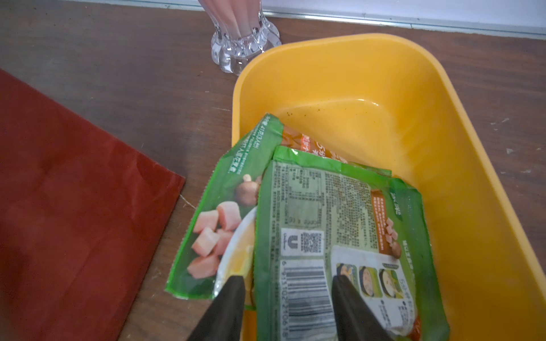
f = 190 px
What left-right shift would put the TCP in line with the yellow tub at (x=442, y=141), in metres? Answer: 0.128 to the right
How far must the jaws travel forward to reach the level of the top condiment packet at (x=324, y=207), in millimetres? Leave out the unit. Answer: 35
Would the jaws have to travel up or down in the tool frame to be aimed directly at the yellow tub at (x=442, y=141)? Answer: up
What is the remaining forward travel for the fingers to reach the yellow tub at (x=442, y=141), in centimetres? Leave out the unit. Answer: 8.4
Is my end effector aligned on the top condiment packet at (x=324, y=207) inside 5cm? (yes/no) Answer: yes
